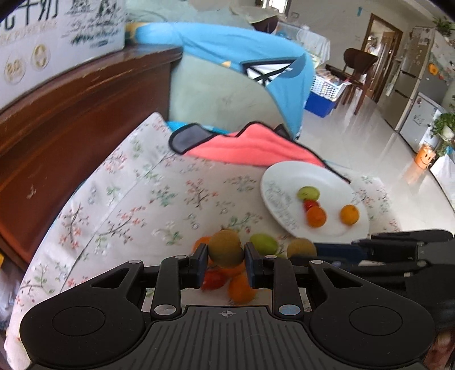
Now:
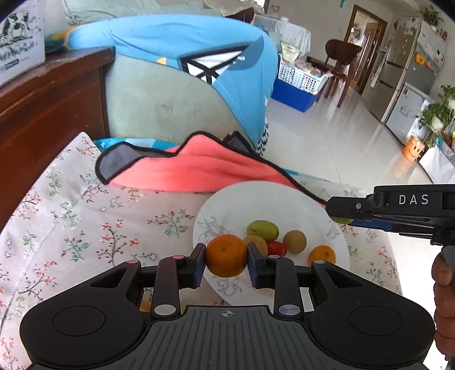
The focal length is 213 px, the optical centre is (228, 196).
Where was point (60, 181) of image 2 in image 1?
[142, 147]
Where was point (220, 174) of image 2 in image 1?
[272, 154]
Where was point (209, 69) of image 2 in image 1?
[264, 75]
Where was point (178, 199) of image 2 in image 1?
[242, 169]
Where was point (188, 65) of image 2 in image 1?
[248, 69]
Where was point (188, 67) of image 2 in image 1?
[248, 71]
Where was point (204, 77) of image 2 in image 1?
[260, 81]
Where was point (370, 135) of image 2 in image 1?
[384, 142]
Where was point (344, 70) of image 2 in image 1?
[361, 79]
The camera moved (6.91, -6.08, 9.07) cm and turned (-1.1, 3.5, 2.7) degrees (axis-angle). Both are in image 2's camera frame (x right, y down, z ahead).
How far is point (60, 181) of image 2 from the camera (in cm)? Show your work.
Match in image 1: (142, 147)
Lens distortion: too large to triangulate
Depth by eye ≈ 23.7 cm
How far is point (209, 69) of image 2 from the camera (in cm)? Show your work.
Match in image 1: (264, 75)
Lens distortion: too large to triangulate
Depth by eye ≈ 29.0 cm
